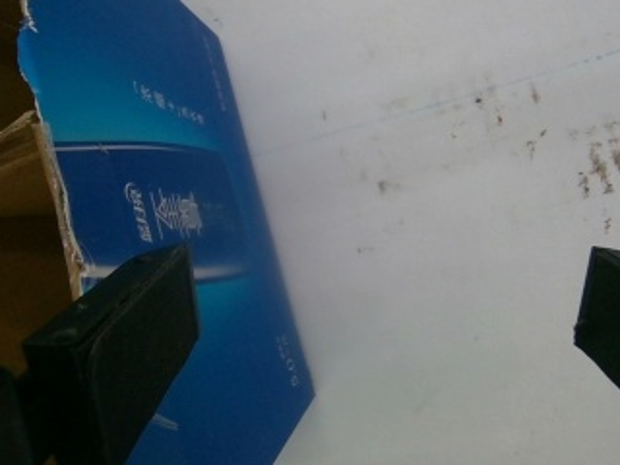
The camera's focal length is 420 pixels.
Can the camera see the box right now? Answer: yes
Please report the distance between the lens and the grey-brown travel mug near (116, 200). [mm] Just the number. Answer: can't see any grey-brown travel mug
